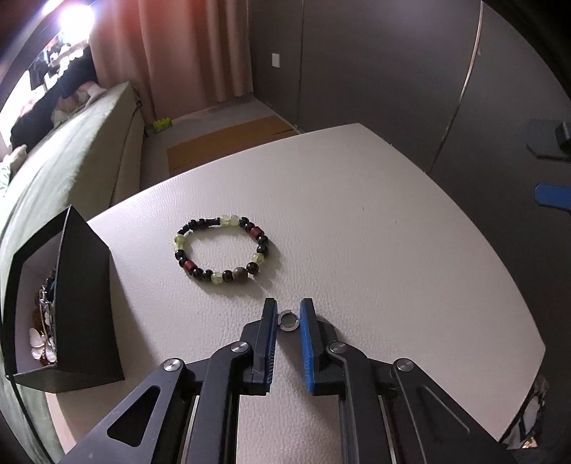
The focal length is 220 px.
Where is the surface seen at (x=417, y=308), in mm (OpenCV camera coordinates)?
(88, 41, 126)

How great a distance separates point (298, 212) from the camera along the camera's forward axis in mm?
169

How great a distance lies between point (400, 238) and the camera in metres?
0.155

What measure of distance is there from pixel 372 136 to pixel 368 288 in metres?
0.196

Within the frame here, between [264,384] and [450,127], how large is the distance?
0.628 meters

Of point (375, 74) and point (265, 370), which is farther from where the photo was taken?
point (375, 74)

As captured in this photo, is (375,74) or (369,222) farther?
(375,74)

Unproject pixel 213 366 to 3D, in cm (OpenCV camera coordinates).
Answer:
(-2.6, 4.1, 6.6)

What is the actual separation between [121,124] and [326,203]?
920 mm

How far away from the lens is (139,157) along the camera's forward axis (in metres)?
0.782

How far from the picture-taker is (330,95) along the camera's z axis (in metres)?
0.716

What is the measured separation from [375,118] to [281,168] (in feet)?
1.988

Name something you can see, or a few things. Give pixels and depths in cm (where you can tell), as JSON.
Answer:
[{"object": "white table", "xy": [375, 250], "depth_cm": 15.0}, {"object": "black jewelry box", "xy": [68, 307]}, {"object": "beaded bracelet", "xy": [221, 250]}, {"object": "green bed", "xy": [54, 161]}, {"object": "small silver ring", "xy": [289, 320]}]

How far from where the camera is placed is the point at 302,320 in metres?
0.105

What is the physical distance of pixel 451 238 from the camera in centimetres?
15.3

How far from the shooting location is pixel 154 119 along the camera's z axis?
1113 mm

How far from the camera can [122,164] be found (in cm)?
54.6

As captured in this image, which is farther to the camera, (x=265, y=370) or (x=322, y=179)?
(x=322, y=179)
